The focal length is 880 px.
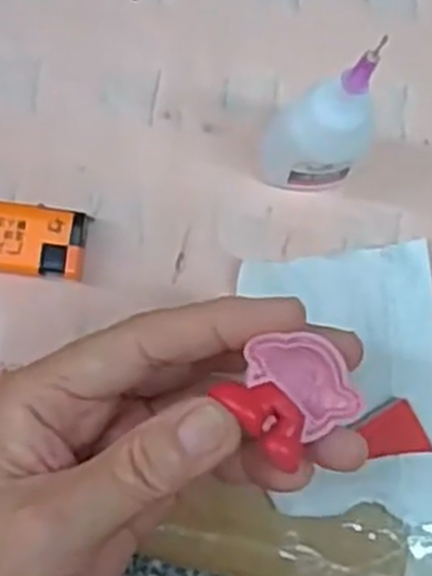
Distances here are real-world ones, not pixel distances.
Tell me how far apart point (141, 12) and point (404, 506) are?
19.0 cm

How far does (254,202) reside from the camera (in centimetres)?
30.0

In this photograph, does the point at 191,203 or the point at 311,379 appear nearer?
the point at 311,379

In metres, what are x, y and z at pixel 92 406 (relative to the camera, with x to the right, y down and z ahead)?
(-0.034, 0.033, 0.245)

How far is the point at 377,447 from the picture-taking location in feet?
0.939

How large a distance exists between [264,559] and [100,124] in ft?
0.513

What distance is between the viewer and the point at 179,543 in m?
0.287

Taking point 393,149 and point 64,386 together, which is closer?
point 64,386

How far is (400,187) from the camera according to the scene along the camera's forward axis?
0.997 ft

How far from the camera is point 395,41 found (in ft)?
1.015

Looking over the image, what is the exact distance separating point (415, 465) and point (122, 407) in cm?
10.1

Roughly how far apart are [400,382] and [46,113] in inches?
5.94

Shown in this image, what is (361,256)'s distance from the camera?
0.970 ft

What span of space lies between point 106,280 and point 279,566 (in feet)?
0.363

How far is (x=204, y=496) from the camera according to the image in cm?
28.5

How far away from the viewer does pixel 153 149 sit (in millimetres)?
300

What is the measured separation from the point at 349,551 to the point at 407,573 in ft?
0.064

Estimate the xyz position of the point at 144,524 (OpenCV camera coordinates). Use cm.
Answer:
(-2.2, 7.4, 27.6)

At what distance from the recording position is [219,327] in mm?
238

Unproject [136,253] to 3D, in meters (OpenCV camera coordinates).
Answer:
(-0.027, -0.012, 0.296)
